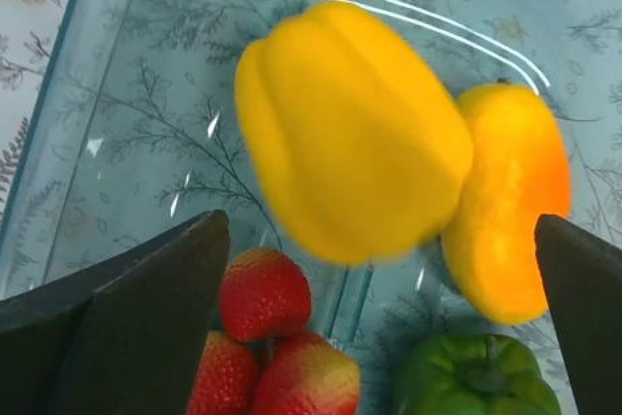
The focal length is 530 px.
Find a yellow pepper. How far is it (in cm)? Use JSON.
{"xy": [357, 136], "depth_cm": 17.2}
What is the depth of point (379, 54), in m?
0.175
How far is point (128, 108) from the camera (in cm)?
22.6
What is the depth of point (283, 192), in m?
0.183
